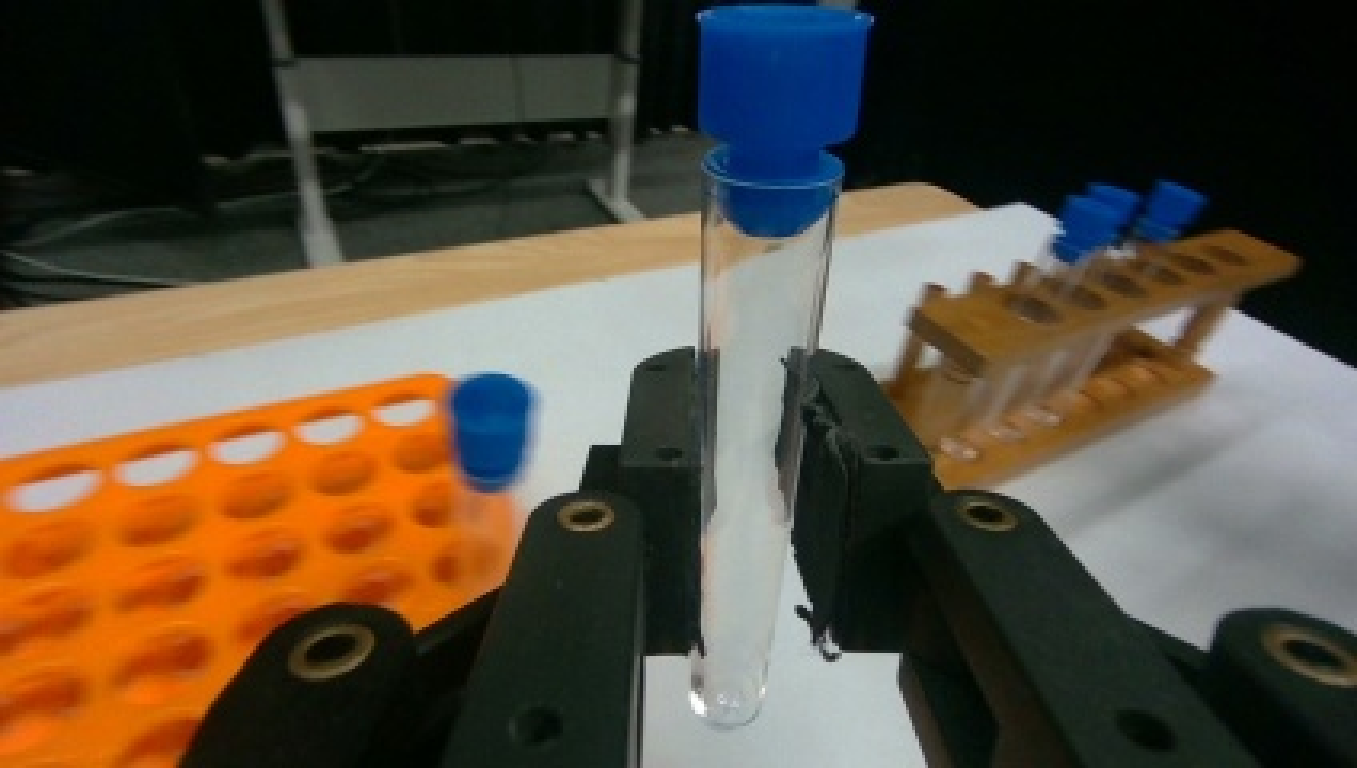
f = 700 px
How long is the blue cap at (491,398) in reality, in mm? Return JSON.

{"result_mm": 22}

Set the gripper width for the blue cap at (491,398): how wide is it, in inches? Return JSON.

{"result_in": 0.5}

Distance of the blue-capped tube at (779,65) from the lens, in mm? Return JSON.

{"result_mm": 54}

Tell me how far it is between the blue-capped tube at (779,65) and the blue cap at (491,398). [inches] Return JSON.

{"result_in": 3.5}

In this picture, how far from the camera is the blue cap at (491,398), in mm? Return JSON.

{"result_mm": 128}

